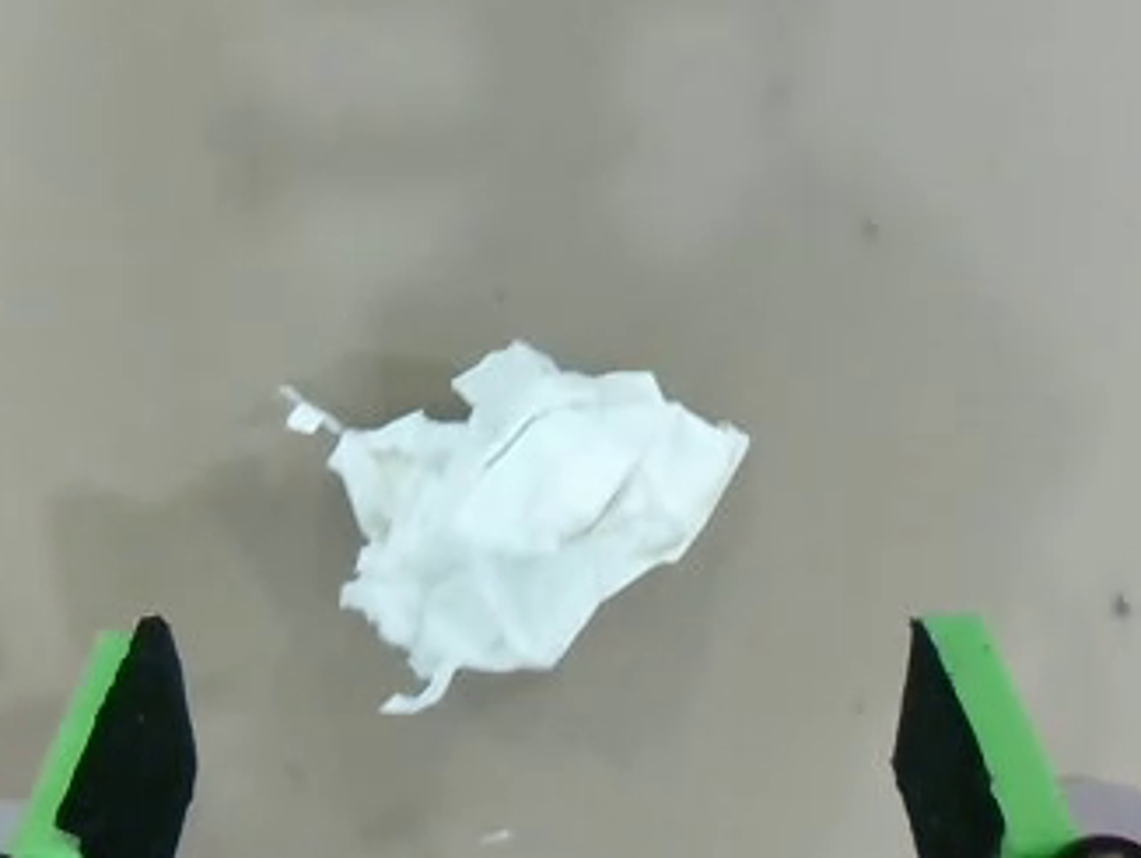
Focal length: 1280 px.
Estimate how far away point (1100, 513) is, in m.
0.199
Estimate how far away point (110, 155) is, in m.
0.182
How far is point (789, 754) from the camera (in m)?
0.203
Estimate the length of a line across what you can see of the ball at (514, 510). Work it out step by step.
Real size ≈ 5.8 cm
Edges: (360, 555), (746, 444)
Size in the image = √((746 − 360)² + (555 − 444)²) = 402 px
